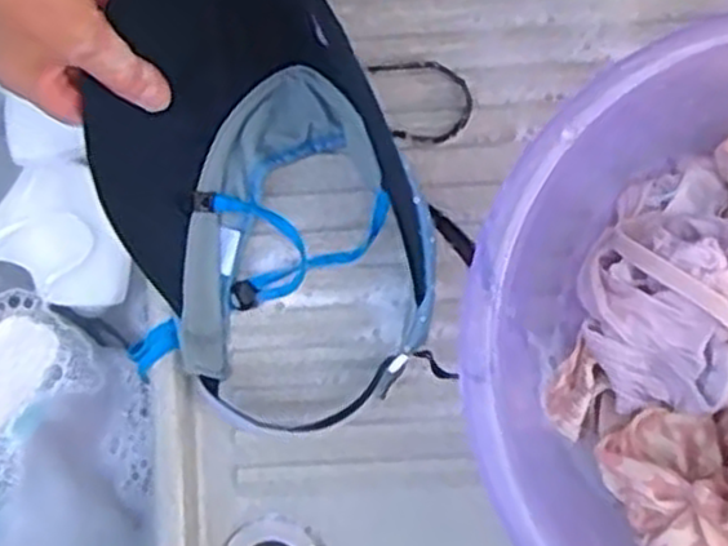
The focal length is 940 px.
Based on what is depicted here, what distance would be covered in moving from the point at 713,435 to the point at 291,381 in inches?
8.89

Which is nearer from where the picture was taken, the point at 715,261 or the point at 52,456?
the point at 715,261

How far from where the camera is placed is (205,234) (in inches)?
20.74

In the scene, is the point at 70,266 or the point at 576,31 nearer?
the point at 576,31

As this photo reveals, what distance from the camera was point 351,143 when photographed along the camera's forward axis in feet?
1.743

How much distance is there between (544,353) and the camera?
529mm

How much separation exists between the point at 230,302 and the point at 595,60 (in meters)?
0.252

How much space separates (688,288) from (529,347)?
0.335 feet

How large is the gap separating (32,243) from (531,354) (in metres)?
0.342

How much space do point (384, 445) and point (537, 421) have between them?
8.7 centimetres

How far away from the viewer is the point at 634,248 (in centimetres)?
47.9

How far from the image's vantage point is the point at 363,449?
54.1 cm

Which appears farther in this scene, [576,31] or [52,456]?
[52,456]

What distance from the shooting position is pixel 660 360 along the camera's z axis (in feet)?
1.578

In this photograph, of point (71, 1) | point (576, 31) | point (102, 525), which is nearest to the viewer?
point (71, 1)

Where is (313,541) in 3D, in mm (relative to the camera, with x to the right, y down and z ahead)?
(-30, 152, 549)

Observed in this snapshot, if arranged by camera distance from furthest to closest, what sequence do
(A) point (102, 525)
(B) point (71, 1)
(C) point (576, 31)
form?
(A) point (102, 525) > (C) point (576, 31) > (B) point (71, 1)

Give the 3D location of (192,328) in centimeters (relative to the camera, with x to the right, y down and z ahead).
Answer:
(-9.4, 2.9, 51.6)

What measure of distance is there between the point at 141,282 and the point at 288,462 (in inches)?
6.83

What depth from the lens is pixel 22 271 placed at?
25.05 inches

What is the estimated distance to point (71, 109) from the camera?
48.4 cm

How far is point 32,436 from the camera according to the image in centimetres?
62.4

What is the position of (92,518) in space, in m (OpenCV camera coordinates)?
(-0.176, 0.157, 0.617)
